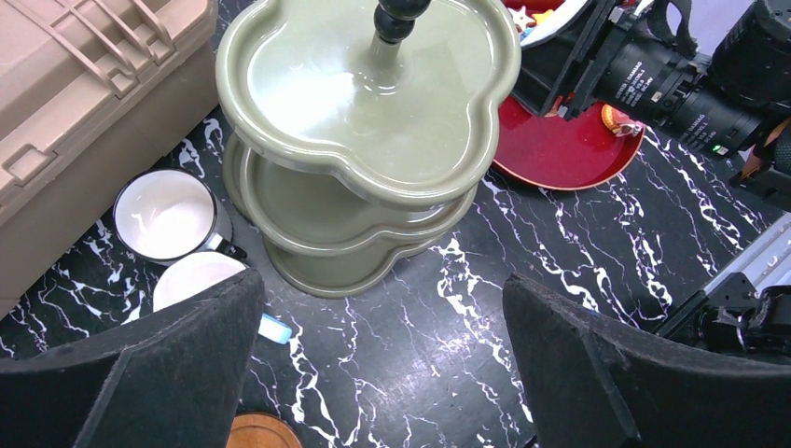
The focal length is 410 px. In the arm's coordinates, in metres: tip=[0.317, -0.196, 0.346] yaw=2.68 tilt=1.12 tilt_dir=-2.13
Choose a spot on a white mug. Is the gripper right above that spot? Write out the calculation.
White mug: at (172, 218)
Going straight down, the gripper lands at: (326, 307)
Gap right in the picture ≈ -0.154 m
Gap up in the picture ≈ 0.079 m
Picture right, in the arm's axes = (cos(yaw), sin(yaw)) = (cos(2.68), sin(2.68)) = (-0.895, 0.445)
Picture up, in the arm's axes = (-sin(yaw), cos(yaw)) = (-0.445, -0.895)
Move = gap right × picture right + gap up × picture up = -0.154 × (-0.895, 0.445) + 0.079 × (-0.445, -0.895) = (0.103, -0.139) m
Goal = tip + move = (0.317, -0.196) + (0.103, -0.139) = (0.420, -0.335) m
Distance to move = √(0.103² + (-0.139)²) = 0.173 m
Lined up (within 0.02 m)? 0.173 ≥ 0.02, so no
